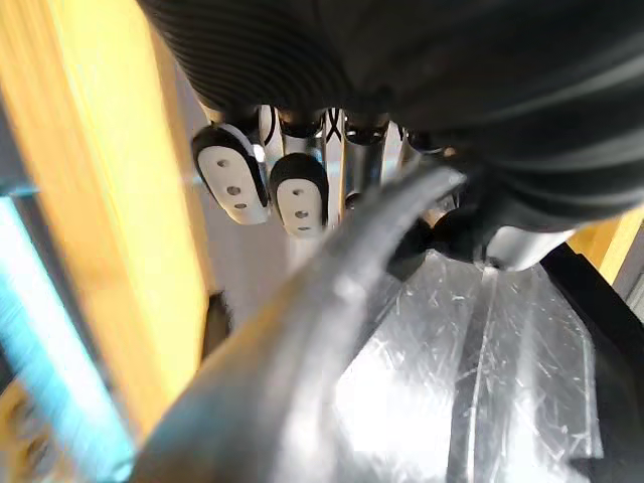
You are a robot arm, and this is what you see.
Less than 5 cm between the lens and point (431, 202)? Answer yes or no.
No.
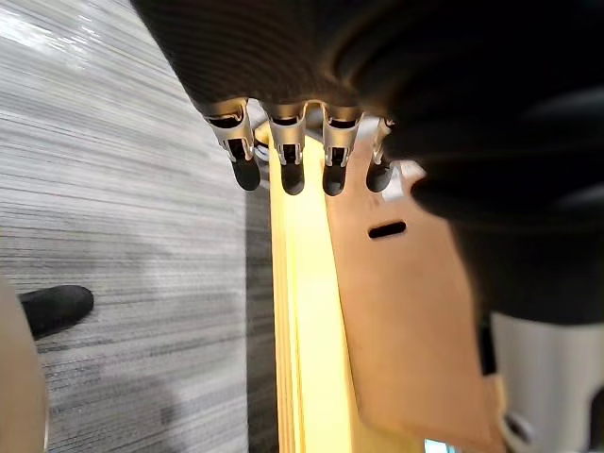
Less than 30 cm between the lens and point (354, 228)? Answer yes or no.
No.
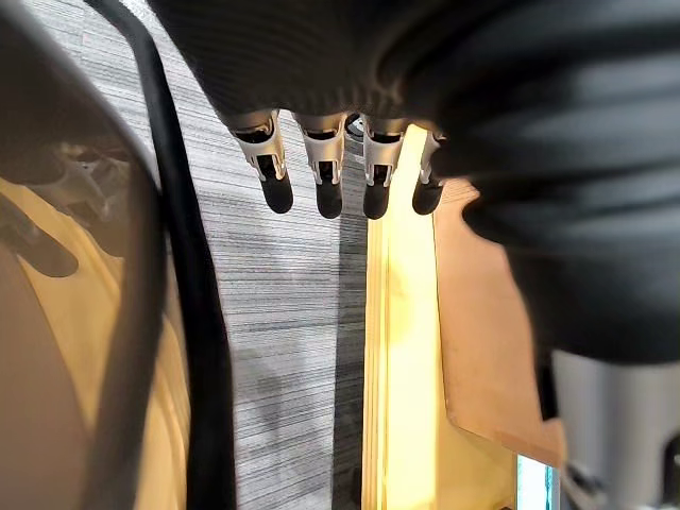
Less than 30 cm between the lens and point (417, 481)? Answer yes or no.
No.
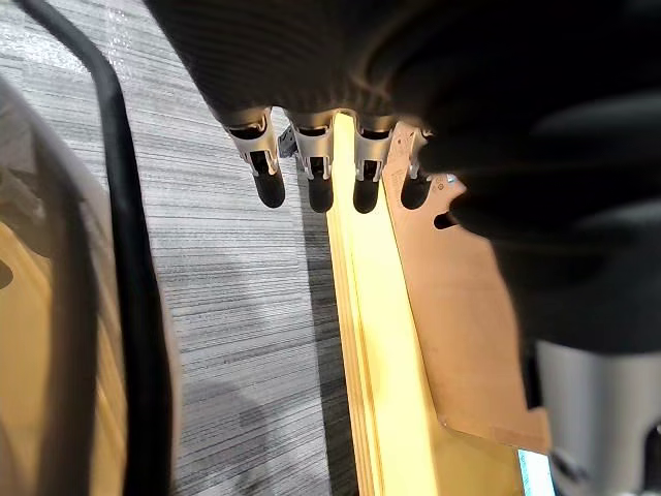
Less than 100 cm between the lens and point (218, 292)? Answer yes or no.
Yes.
